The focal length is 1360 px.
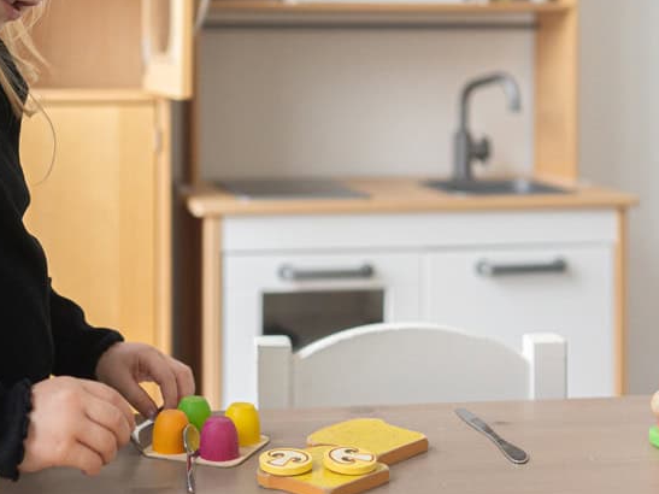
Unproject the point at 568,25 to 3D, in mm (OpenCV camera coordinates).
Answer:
(515, -476, 2881)

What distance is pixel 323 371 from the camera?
1.42 meters

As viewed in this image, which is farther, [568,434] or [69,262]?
[69,262]

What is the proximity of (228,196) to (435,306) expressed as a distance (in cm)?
45

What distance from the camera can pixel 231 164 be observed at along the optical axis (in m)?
3.03

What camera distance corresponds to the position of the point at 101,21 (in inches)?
115

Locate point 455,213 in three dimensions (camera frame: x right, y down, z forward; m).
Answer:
(0.24, -0.06, 2.58)

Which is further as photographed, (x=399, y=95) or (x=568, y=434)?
(x=399, y=95)

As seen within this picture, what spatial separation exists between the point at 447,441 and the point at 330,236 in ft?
4.88

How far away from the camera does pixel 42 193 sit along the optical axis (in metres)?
2.52

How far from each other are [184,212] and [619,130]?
1.04 metres

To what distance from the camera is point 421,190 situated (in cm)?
279

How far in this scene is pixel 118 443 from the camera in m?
0.95

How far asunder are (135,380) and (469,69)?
204 centimetres

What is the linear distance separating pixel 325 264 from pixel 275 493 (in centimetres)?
160

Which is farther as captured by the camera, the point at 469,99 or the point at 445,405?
the point at 469,99

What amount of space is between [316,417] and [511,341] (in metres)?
1.46

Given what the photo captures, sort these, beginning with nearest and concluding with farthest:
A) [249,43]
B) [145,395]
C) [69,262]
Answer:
[145,395] < [69,262] < [249,43]

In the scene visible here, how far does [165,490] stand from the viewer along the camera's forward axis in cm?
96

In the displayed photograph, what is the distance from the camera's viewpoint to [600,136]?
10.4 ft

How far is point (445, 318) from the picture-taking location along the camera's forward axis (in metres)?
2.60

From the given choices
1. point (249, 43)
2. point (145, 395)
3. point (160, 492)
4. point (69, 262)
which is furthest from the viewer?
point (249, 43)

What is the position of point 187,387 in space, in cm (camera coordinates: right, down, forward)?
(-12, 12, 117)
